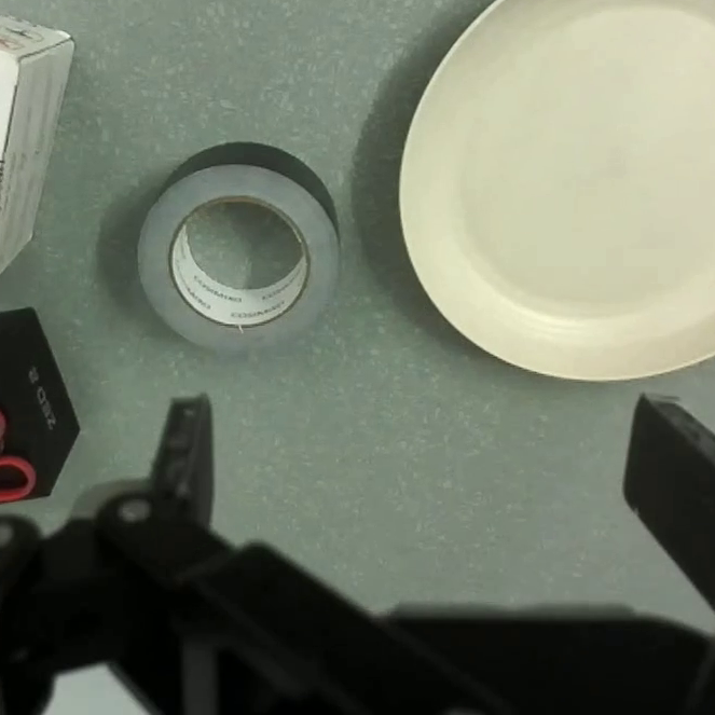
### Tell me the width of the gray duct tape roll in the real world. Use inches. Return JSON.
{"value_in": 4.5}

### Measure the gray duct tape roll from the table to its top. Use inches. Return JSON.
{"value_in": 2.1}

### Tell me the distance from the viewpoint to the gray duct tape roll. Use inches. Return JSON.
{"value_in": 19.0}

